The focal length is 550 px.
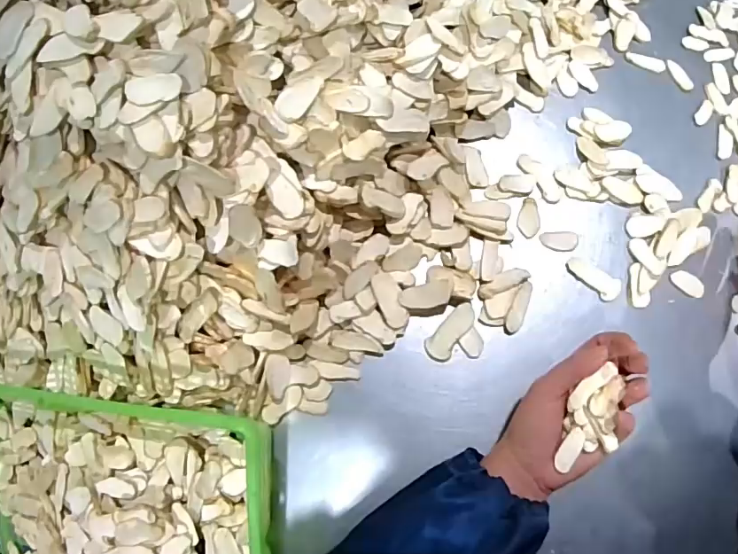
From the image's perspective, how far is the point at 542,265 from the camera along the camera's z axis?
41.9 cm

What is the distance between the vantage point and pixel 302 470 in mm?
410

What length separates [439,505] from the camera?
0.344 m

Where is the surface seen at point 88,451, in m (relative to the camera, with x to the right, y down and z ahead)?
(-0.235, 0.121, 0.382)

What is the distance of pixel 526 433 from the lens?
34.9 centimetres

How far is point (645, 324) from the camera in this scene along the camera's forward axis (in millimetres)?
406

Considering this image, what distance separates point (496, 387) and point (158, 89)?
31.7cm

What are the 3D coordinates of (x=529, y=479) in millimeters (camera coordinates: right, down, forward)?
(108, 140, 346)

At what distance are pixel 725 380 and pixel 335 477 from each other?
34.2 cm

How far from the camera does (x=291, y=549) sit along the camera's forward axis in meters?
0.399

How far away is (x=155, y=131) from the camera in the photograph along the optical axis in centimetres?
28.4

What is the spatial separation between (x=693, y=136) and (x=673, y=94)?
0.153ft

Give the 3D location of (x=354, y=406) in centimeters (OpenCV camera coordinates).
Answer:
(-1.3, 9.8, 41.4)

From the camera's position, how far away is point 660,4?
465 mm

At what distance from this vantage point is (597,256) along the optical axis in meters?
0.418
